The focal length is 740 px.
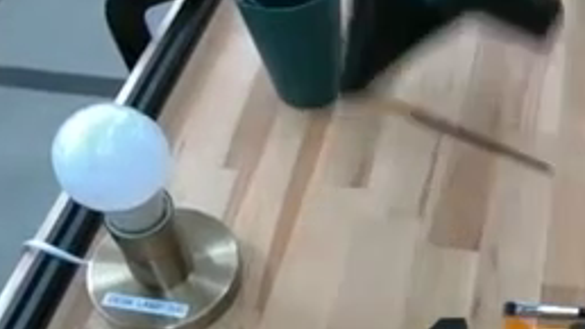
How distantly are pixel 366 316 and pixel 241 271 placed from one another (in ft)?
0.308

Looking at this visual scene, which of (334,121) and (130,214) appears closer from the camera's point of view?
(130,214)

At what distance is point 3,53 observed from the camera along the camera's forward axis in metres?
2.205

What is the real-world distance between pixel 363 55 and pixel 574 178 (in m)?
0.242

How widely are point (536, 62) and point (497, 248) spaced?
193mm

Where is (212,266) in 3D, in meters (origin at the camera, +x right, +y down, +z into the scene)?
(-0.051, 0.068, 0.502)

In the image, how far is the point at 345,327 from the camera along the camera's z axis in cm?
47.1

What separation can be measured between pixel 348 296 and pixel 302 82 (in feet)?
0.594

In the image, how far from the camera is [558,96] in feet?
1.873

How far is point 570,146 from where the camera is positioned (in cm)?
53.4

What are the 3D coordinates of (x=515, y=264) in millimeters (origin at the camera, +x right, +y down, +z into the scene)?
(150, 67, 475)

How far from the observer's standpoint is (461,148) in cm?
55.3

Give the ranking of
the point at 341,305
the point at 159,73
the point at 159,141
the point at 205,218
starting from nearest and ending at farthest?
the point at 159,141, the point at 341,305, the point at 205,218, the point at 159,73

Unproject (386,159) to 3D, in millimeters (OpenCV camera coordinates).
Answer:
(72, -3, 559)

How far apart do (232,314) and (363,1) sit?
9.53 inches

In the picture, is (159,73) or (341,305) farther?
(159,73)

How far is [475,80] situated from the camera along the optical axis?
60.0cm

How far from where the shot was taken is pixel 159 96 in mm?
643

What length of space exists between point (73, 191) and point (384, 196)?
0.219 metres

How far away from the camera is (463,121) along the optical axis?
0.571 metres

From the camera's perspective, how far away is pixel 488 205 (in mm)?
512

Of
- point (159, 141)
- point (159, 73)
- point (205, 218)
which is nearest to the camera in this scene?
point (159, 141)
